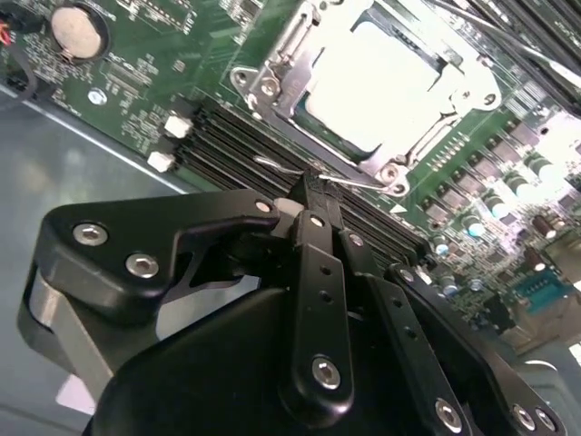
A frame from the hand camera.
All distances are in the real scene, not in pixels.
**Question:** How much distance lies between pixel 445,305 and pixel 188,30, point to point?
**Answer:** 5.7 in

**Question:** Find the depth of pixel 445,305.
**Answer:** 4.3 in

**Question:** Tell me how far into the scene pixel 206,61 sits, measured from the camera.
**Answer:** 6.1 in

**Question:** Depth estimate for pixel 293,107, please.
**Answer:** 6.2 in

**Question:** What's the z-distance of pixel 188,30 from the camera?
**Answer:** 5.9 in

